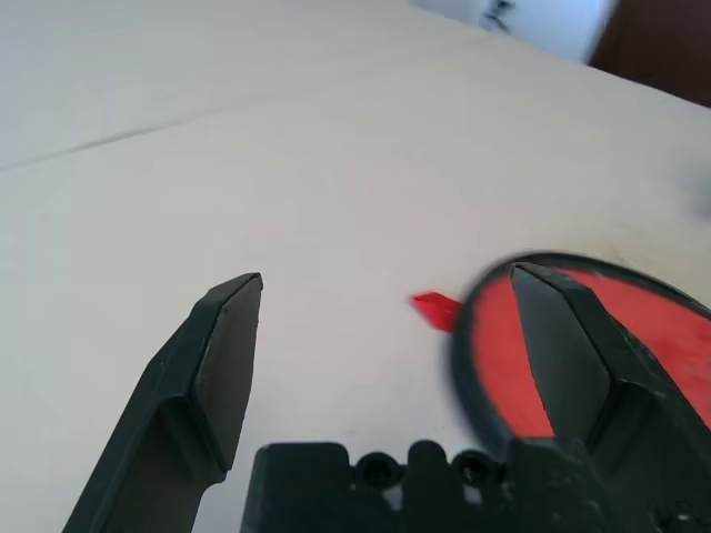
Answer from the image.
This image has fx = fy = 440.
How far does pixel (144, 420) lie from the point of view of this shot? Roughly 0.076 metres.
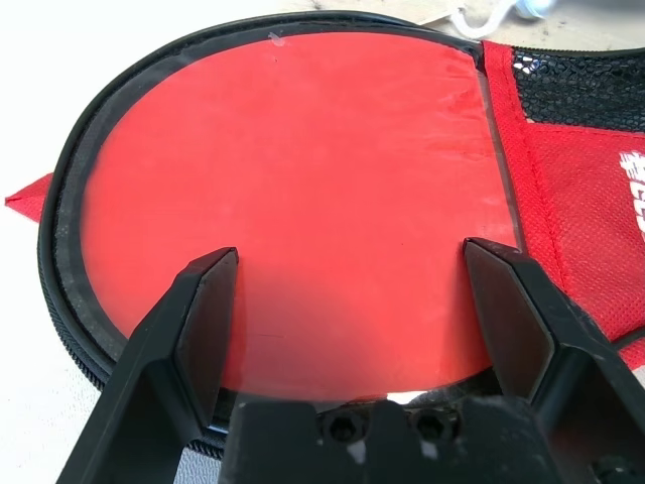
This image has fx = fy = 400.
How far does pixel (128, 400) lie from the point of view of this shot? Roughly 0.069 metres.
